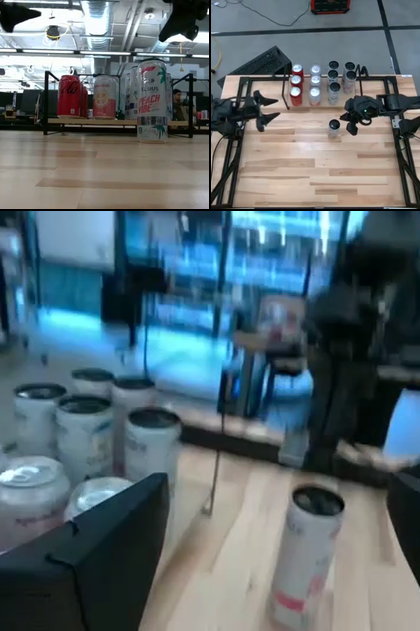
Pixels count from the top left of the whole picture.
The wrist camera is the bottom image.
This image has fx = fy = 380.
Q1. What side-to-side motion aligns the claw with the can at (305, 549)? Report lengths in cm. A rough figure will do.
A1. The lateral move that lines the hand up with the can at (305, 549) is 5 cm right.

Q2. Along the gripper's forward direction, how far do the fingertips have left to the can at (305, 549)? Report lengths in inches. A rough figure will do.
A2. The gripper's remaining advance to be level with the can at (305, 549) is 8 in.

